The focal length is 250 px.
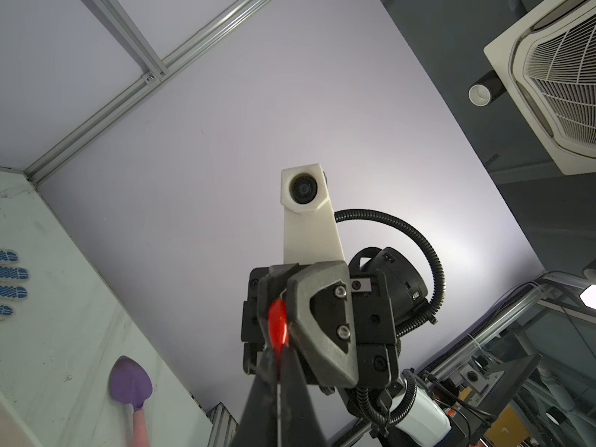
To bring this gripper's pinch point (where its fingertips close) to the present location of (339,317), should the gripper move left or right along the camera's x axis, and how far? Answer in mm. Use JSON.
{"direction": "right", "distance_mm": 30}

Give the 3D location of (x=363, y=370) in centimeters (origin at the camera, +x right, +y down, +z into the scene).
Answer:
(3.8, 8.0, 15.1)

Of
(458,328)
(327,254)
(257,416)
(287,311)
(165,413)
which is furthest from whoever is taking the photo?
(458,328)

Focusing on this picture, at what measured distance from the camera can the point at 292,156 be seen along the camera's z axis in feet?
2.15

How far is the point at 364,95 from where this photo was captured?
662mm

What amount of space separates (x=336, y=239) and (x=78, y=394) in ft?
1.58

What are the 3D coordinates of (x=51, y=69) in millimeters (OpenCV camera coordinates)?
(-448, -262, 423)

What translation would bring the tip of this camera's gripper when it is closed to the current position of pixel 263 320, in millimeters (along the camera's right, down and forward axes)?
(-8, -13, 4)

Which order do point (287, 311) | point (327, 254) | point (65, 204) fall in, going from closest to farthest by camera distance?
point (287, 311), point (327, 254), point (65, 204)

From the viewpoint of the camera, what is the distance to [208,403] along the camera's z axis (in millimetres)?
676

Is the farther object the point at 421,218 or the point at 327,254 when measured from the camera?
the point at 421,218

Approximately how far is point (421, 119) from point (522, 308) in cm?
56.1

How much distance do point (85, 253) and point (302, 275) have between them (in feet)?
2.43

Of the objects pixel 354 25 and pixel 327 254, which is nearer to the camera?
pixel 327 254

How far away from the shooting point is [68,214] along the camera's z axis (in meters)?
0.60

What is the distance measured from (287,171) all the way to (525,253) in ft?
2.78

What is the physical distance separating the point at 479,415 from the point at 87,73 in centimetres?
103.9

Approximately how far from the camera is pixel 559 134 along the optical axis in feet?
5.31

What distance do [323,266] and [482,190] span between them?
2.467 ft

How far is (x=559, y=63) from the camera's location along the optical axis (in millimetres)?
1389

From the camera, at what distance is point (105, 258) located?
618mm

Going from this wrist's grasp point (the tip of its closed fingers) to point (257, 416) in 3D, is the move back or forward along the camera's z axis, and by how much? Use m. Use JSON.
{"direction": "back", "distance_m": 0.031}

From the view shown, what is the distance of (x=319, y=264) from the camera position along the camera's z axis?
155 mm

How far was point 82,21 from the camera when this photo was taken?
0.40 meters

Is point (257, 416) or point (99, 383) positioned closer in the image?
point (257, 416)

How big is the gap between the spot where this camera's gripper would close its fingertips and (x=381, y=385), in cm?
8.3

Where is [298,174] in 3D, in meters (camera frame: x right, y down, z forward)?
(-0.001, -0.035, 0.190)
